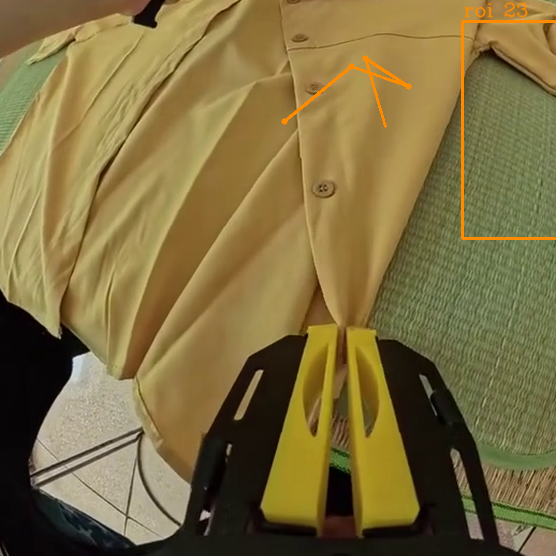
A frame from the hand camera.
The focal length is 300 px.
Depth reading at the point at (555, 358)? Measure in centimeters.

approx. 13.4 cm

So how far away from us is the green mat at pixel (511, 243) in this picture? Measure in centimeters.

approx. 15.9 cm

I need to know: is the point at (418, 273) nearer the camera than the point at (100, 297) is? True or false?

true

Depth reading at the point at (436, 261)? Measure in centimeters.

approx. 16.7 cm

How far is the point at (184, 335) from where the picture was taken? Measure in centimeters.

approx. 18.4 cm

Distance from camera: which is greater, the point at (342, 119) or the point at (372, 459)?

the point at (342, 119)

